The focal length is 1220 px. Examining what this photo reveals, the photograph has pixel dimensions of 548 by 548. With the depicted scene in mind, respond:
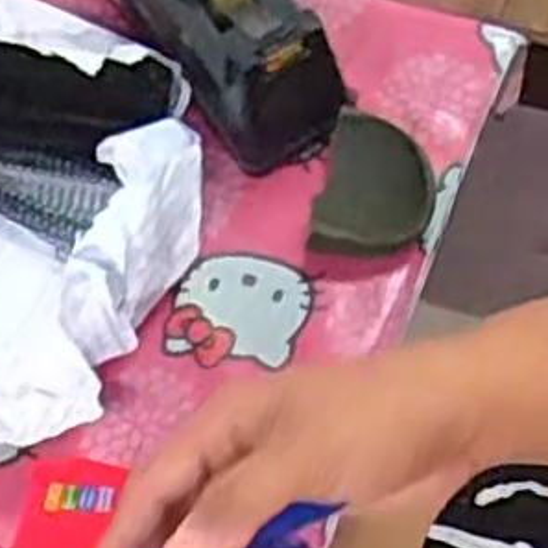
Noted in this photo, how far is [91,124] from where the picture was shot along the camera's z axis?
2.439ft

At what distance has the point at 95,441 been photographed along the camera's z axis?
0.661 metres

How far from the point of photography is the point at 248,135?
0.737 metres

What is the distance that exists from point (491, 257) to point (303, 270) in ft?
3.176

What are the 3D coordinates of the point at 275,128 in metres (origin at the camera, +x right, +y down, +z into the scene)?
(0.002, -0.085, 0.732)

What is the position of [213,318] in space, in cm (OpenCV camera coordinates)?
(-3.4, 2.5, 69.4)

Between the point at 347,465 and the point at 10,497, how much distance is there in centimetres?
30.7

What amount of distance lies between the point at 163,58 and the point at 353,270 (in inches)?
6.77

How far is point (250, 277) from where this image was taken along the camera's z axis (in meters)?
0.702

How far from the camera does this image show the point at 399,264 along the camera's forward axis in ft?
2.262

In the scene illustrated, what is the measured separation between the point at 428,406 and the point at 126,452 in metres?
0.288

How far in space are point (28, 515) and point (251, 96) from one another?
28.8 cm

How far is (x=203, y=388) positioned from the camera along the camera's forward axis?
67.1 cm

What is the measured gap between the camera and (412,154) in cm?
69.5

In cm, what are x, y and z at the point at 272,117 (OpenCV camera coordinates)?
(0.0, -9.1, 72.9)

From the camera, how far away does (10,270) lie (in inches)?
28.43

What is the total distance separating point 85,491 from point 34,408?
101 millimetres

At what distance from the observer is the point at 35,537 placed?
53.8 cm

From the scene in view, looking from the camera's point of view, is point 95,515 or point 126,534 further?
point 95,515
